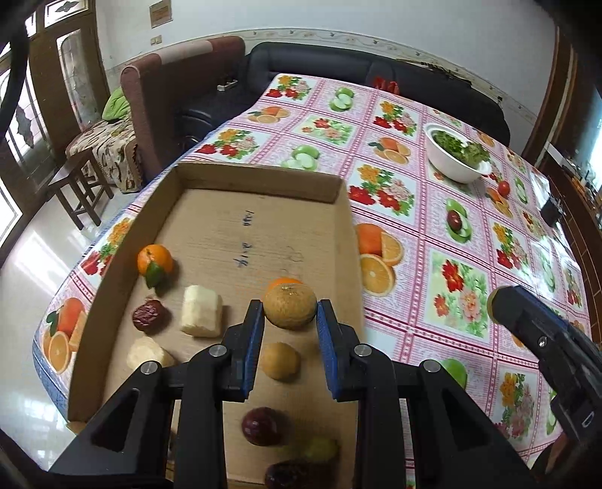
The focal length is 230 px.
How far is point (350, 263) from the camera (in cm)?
19.0
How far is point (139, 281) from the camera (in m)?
0.191
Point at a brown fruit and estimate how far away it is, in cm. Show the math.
Location: (289, 304)
Edge pixels: (263, 306), (316, 306)
Apparent size = 316 - 263 = 53 px
True size ≈ 2.8 cm
Distance = focal length * true size / apparent size = 230 * 2.8 / 53 = 12.2 cm
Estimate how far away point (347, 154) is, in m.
0.341
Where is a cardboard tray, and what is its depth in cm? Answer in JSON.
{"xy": [237, 228], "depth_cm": 23.6}
